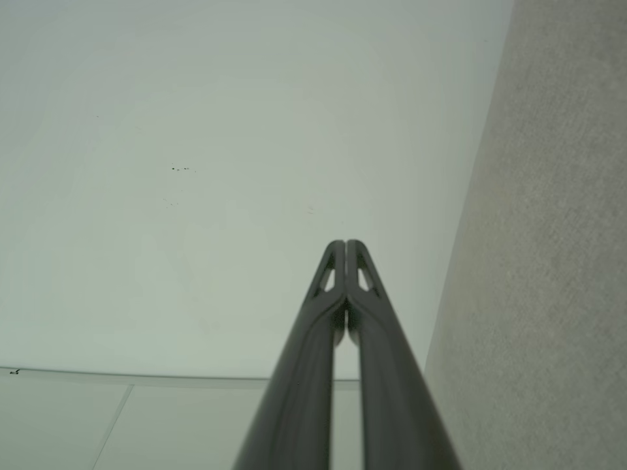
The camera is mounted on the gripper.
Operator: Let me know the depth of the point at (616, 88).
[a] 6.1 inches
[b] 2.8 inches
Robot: [a]
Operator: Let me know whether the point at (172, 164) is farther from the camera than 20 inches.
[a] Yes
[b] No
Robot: [a]
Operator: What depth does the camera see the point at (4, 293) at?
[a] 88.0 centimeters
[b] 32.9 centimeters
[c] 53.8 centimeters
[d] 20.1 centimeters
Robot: [a]
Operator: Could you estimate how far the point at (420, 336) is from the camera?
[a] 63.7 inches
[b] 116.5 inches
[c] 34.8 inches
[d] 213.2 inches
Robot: [c]
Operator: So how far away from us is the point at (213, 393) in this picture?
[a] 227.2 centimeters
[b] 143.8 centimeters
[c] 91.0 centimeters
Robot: [c]
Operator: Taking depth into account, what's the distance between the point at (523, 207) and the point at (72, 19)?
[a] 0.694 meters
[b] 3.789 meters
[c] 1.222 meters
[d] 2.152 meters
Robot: [a]
